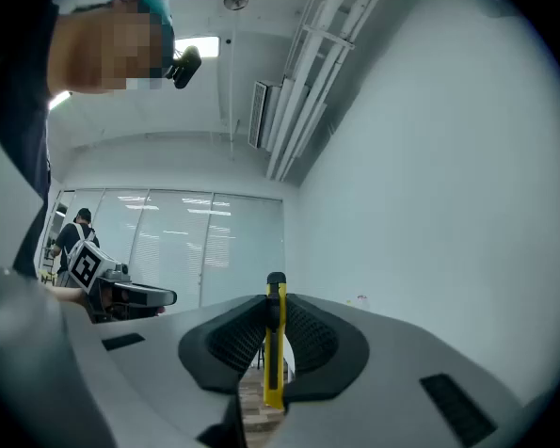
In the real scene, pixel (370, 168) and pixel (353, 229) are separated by 0.51 metres, point to point.
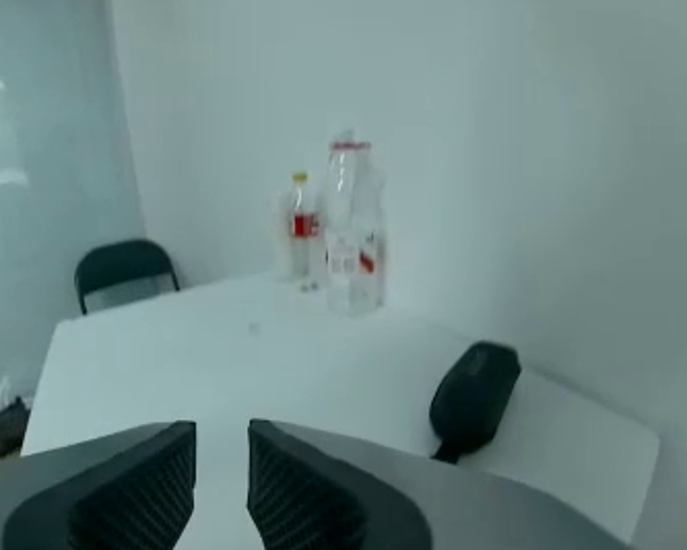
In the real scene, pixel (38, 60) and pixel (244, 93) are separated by 1.13 metres, point to point.
